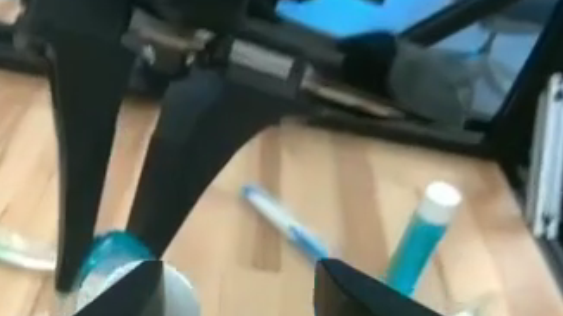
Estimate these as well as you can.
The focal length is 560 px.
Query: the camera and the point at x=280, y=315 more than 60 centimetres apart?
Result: No.
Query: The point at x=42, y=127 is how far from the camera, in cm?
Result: 49.8 centimetres.
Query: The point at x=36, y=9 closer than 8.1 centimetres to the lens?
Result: No.
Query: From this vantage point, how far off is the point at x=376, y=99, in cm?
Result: 17.6 centimetres.
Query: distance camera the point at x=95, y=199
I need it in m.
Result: 0.147 metres.
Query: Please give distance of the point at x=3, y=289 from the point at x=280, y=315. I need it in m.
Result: 0.190 metres.
